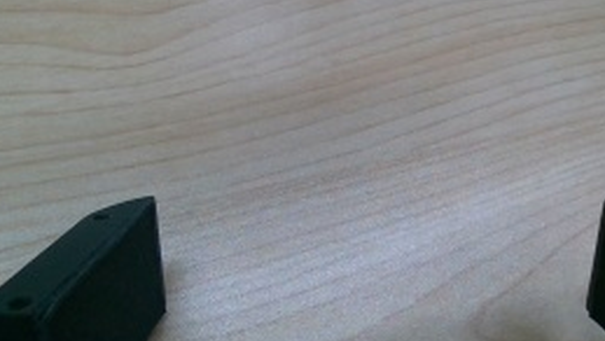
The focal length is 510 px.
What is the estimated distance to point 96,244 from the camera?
7.5 centimetres

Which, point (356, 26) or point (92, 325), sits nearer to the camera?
point (92, 325)

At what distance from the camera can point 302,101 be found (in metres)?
0.13

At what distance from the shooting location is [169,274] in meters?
0.10

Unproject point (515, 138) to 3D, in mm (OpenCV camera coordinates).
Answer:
(55, -8, 128)

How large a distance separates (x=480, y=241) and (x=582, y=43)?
79mm

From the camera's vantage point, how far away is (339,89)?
0.13 meters

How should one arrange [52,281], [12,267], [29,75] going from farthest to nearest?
1. [29,75]
2. [12,267]
3. [52,281]

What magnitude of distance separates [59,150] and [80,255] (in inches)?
2.22

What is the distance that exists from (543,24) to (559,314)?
0.09 m

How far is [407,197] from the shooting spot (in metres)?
0.12

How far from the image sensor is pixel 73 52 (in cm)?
13.5

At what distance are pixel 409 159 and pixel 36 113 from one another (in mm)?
90

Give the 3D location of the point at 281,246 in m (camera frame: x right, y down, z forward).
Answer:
(-0.004, 0.016, 0.109)

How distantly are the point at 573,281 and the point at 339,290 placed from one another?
5.2 cm

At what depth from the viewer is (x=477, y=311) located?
4.06 inches

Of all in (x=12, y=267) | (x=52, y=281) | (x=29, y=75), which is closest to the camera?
(x=52, y=281)

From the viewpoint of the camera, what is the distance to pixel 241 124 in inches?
4.95

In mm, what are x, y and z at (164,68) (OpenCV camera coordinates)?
(-35, -26, 134)

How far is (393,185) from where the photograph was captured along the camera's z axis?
11.9 cm

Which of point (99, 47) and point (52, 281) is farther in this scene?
point (99, 47)

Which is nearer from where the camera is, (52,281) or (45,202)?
(52,281)

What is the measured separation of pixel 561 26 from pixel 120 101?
0.423ft
